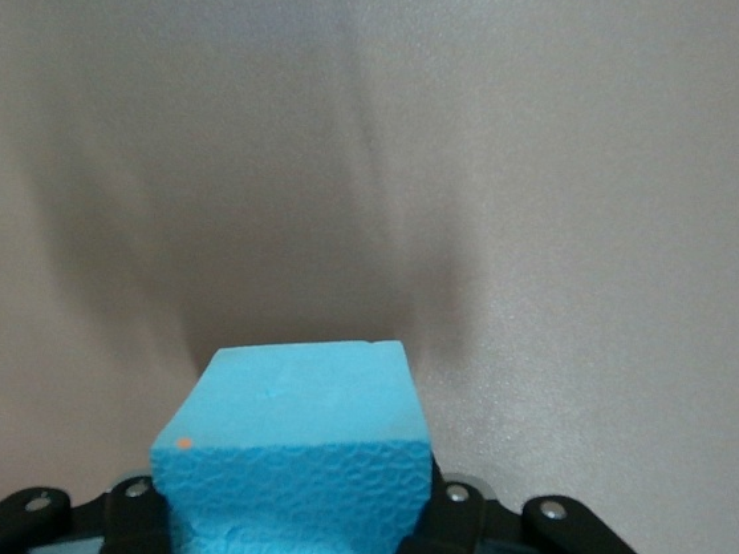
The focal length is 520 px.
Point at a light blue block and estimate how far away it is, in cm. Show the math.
Location: (291, 462)
Endpoints: (151, 460), (430, 460)
Size in the image = 430 − 151 = 279 px
Real size ≈ 5.8 cm
Depth = focal length × real size / size in the image = 520 × 5.8 / 279 = 10.8 cm
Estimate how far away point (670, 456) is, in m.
0.172
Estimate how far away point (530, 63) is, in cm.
15.4
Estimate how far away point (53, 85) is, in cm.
17.0
